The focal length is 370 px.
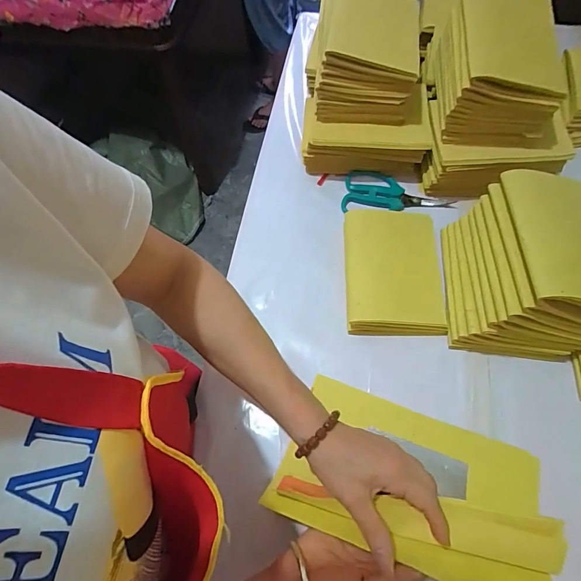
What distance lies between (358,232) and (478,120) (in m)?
0.196

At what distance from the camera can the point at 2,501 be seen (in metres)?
0.144

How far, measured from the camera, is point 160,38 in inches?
41.70

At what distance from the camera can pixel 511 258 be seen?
36.7cm

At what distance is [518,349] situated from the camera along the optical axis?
16.18 inches

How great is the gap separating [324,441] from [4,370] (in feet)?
0.770

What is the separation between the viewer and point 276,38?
1.590 m

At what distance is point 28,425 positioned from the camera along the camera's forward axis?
0.154m

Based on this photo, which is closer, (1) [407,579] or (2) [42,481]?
(2) [42,481]

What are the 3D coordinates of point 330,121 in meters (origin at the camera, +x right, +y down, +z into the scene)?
(0.056, -0.235, 0.512)

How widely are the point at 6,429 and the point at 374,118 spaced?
0.510 m

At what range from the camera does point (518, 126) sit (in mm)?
448

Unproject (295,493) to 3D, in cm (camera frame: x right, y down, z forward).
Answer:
(0.5, 18.5, 33.7)

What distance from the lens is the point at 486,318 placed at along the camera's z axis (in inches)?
14.92

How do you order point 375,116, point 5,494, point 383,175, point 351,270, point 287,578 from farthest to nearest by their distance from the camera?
point 383,175 > point 375,116 > point 351,270 > point 287,578 > point 5,494

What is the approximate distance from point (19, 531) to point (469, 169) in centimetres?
54.5

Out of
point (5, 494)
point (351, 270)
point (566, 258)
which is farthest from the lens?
point (351, 270)

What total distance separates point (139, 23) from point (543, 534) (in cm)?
135.8

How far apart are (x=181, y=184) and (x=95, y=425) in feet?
5.510

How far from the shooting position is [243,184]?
5.673 feet

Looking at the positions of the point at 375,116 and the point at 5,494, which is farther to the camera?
the point at 375,116

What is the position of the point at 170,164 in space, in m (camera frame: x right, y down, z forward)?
(-0.546, -0.573, 1.675)

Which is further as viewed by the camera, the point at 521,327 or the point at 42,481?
the point at 521,327
